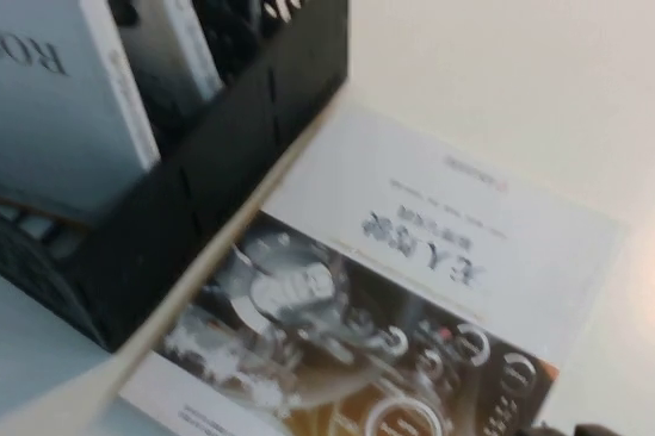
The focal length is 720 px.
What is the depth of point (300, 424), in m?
0.36
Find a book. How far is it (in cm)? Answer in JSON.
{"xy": [366, 352], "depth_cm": 37.8}
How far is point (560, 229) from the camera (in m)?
0.41
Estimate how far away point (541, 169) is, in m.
0.43
